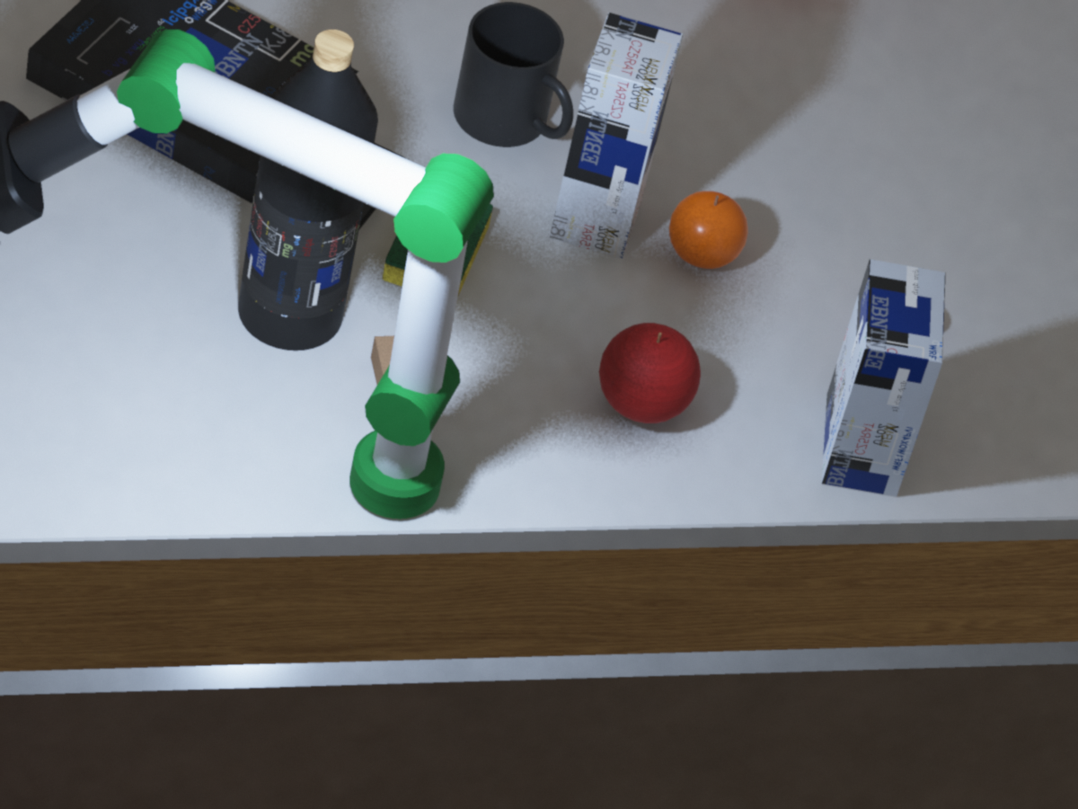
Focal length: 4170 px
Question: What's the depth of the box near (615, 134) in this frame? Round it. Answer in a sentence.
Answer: The depth of the box near (615, 134) is 11 ft.

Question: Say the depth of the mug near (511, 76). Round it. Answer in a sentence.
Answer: The distance from the camera to the mug near (511, 76) is 12 ft.

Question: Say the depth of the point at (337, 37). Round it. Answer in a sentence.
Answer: The distance between the lens and the point at (337, 37) is 11 ft.

